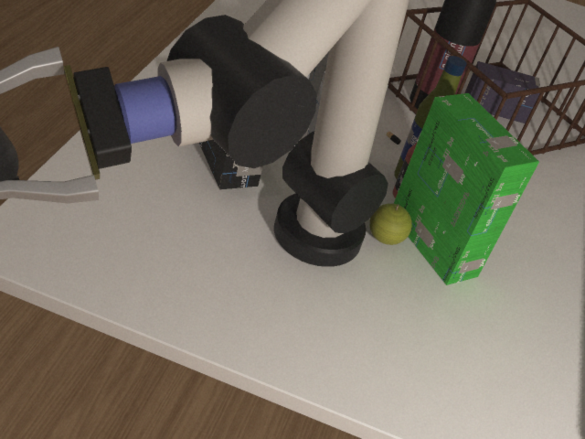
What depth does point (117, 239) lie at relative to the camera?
1.048 m

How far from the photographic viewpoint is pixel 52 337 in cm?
185.6

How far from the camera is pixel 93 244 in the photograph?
3.384 ft

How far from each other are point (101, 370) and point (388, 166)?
926mm

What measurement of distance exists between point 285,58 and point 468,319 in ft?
1.755

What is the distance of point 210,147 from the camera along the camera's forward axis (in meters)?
1.190

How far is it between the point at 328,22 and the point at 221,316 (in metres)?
0.427

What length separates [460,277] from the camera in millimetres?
1117

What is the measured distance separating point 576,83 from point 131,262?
2.746 feet

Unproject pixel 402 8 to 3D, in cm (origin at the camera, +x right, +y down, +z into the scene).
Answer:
(12.3, -23.6, 84.4)

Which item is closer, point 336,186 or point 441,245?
point 336,186

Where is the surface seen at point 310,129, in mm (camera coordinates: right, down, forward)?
(29, -147, 1228)

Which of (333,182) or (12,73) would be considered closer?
(12,73)

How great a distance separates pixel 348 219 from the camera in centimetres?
104.6

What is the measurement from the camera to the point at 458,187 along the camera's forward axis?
105.3cm

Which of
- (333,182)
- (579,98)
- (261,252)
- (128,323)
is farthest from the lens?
(579,98)

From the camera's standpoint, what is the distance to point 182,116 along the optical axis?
0.675 m

